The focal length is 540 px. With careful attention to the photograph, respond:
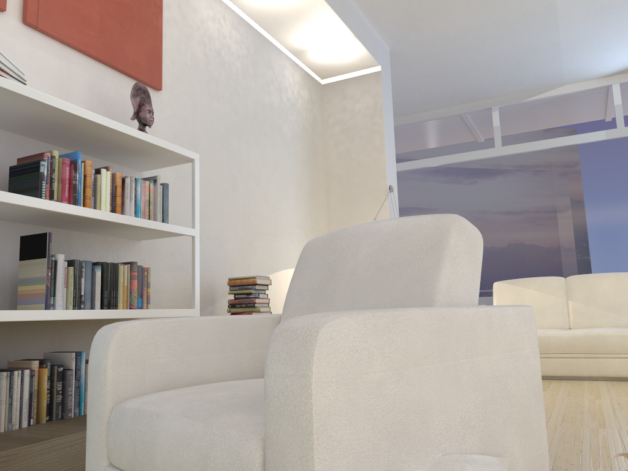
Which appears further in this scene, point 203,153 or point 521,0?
point 521,0

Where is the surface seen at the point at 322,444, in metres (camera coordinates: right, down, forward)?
(0.01, 0.33, 0.86)

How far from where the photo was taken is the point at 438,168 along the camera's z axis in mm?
13061

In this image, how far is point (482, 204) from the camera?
1320 cm

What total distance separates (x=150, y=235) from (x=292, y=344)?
2.50 m

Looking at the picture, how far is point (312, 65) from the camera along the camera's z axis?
231 inches

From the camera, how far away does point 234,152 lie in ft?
14.6

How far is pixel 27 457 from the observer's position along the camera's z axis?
1855 mm

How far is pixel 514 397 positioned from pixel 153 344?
0.96 meters

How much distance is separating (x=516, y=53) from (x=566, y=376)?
398cm

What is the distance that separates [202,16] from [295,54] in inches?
60.1

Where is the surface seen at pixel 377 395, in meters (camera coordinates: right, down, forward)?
(0.11, 0.28, 0.96)

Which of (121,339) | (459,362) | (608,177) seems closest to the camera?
(459,362)

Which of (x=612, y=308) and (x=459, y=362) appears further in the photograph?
(x=612, y=308)

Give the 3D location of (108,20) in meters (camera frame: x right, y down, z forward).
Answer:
(-1.25, -1.30, 3.29)

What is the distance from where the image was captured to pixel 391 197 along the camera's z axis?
18.6 ft

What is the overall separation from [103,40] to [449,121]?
6277mm

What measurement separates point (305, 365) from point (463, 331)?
0.45 metres

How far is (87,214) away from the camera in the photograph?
2.49 meters

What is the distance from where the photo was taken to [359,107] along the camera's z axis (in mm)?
5973

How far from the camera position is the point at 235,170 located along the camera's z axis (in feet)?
14.6

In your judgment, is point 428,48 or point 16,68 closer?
point 16,68

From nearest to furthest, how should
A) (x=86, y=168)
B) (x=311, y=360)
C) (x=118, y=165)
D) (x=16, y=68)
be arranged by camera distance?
(x=311, y=360)
(x=16, y=68)
(x=86, y=168)
(x=118, y=165)
